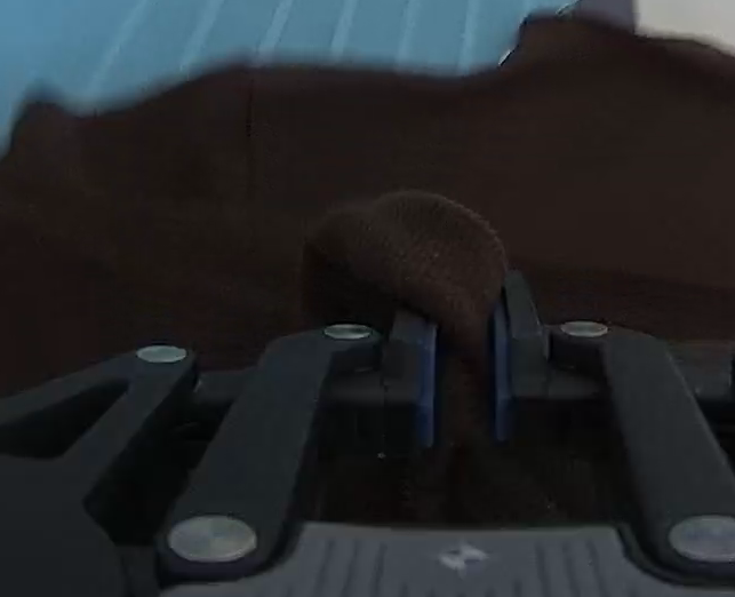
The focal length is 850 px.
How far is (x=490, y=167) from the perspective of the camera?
273 mm

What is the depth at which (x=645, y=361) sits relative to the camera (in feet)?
0.318

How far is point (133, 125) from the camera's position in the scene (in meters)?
0.242

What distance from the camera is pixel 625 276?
10.03 inches

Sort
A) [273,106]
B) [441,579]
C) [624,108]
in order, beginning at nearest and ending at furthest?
[441,579]
[273,106]
[624,108]

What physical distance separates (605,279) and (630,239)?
0.031m

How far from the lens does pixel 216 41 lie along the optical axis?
28.7cm

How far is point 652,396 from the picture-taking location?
0.288 ft

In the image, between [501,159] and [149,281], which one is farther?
[501,159]

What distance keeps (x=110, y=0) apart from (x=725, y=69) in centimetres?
24.4

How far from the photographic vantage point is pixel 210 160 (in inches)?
9.57

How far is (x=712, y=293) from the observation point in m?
0.256

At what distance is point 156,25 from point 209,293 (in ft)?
0.401

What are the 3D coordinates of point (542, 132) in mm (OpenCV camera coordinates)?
(60, -57, 287)

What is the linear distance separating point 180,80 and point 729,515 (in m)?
0.225

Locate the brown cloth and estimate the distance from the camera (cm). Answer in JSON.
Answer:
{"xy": [560, 174], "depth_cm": 28.0}

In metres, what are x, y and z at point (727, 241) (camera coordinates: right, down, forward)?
(0.126, -0.016, 0.284)

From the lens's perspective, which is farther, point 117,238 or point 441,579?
point 117,238
